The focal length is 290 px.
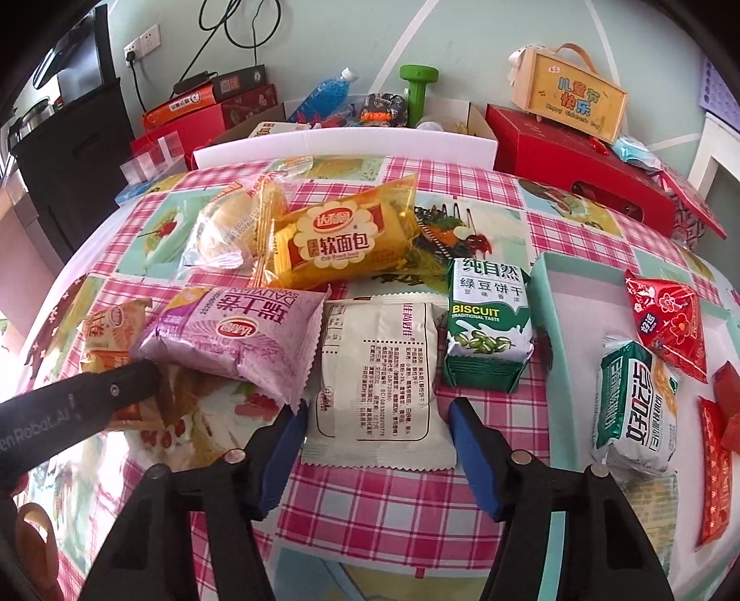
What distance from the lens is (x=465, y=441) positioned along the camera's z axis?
9.4cm

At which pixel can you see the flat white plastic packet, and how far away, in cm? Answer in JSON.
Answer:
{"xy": [379, 370], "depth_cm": 12.0}

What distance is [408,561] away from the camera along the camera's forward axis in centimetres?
8.7

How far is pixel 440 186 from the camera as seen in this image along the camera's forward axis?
22.1 cm

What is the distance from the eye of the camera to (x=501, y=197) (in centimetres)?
21.5

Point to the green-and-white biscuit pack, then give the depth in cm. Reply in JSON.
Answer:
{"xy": [487, 323], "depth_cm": 12.3}

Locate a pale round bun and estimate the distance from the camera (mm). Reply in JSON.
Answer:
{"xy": [231, 227], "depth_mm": 146}

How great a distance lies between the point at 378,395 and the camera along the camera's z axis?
0.11m

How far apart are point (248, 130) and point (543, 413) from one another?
0.59 metres

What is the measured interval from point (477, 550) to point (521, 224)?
0.22m

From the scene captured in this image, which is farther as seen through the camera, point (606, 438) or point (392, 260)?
point (392, 260)

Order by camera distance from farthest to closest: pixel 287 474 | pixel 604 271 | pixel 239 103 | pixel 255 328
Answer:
pixel 239 103 → pixel 604 271 → pixel 255 328 → pixel 287 474

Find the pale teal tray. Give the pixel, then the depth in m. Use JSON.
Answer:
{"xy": [550, 323], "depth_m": 0.122}

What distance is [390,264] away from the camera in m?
0.15

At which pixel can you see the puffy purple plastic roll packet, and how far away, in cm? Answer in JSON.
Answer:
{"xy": [231, 342], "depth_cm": 10.6}

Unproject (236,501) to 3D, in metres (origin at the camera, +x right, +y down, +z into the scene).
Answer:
(-0.035, 0.045, 0.056)

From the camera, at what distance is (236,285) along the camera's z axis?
0.573ft

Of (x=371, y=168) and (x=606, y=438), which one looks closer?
(x=606, y=438)

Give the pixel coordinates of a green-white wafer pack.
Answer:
(636, 407)

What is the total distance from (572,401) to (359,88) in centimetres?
64.6

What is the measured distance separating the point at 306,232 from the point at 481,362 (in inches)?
4.12

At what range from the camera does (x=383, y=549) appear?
0.296 feet

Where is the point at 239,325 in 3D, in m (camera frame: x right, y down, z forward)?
(-0.057, 0.000, 0.111)
